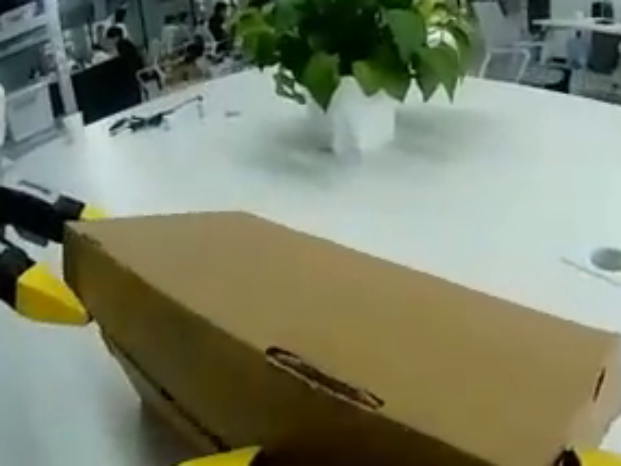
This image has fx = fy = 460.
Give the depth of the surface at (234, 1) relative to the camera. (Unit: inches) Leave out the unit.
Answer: 243.9
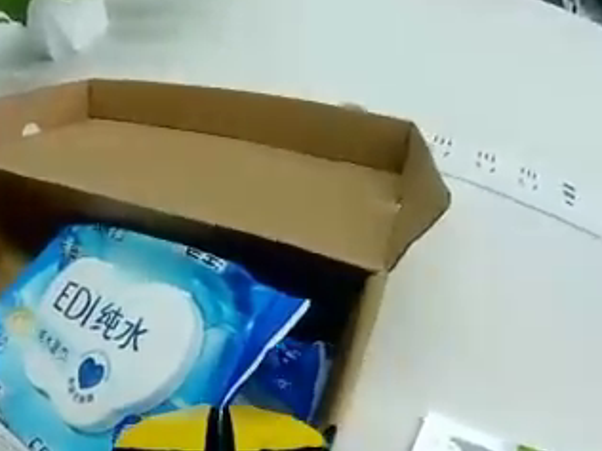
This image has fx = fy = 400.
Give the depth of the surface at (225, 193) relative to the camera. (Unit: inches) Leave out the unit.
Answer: 8.0
